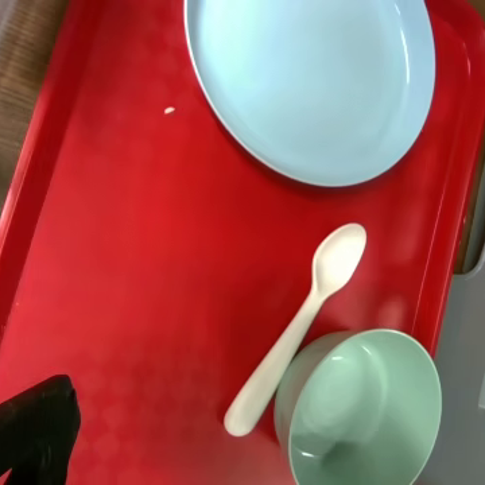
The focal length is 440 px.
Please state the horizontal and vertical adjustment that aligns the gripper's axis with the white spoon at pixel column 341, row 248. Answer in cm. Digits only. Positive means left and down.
[-3, 6]
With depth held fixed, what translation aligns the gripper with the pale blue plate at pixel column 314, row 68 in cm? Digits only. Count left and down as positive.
[-1, -5]
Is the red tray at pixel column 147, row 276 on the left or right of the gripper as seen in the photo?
left
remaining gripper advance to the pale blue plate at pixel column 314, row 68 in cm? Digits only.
25
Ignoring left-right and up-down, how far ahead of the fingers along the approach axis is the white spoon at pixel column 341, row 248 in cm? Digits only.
20
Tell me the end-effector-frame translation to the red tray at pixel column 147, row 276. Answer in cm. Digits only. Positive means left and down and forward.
[8, 6, 15]
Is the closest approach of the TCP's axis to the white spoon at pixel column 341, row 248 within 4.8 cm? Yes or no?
no
